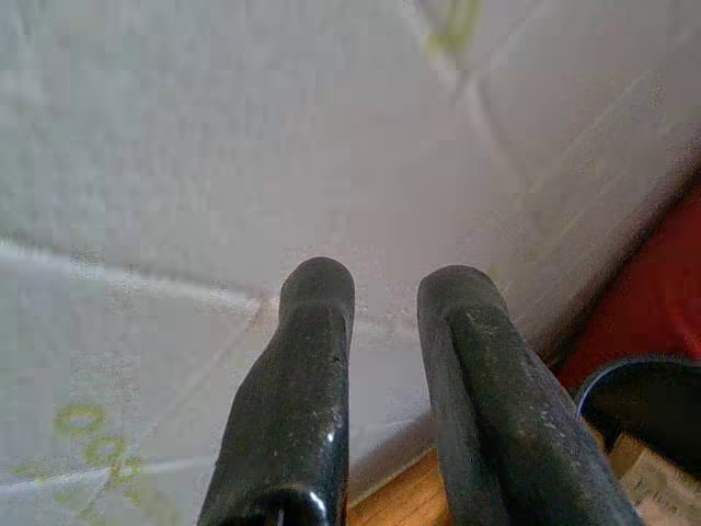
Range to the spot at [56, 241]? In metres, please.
The camera is 0.111 m from the spot at [56, 241].
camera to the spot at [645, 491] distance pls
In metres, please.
Looks like 0.504 m.
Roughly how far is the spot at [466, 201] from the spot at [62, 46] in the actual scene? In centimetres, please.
About 17.3 cm apart.
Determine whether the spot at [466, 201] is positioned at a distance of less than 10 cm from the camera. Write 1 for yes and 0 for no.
0
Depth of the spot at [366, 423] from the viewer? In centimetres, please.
It's roughly 38.2 cm from the lens.
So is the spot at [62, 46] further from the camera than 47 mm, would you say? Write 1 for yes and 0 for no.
1
